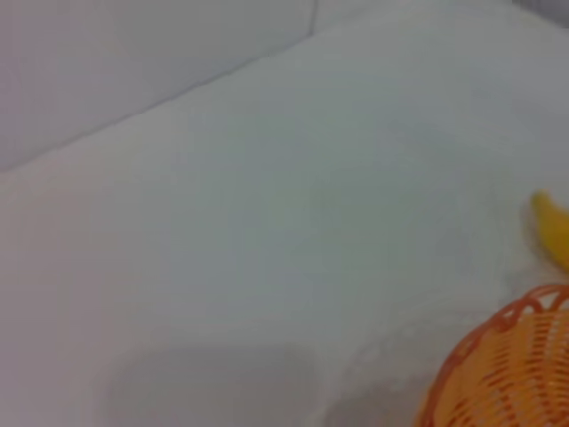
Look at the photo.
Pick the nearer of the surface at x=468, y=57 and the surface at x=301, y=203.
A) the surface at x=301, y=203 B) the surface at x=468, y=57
A
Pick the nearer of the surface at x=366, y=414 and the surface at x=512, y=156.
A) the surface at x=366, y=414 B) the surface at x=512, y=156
A
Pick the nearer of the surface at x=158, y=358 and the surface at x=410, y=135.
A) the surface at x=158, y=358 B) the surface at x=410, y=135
A
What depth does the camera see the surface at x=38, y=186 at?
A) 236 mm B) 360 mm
B
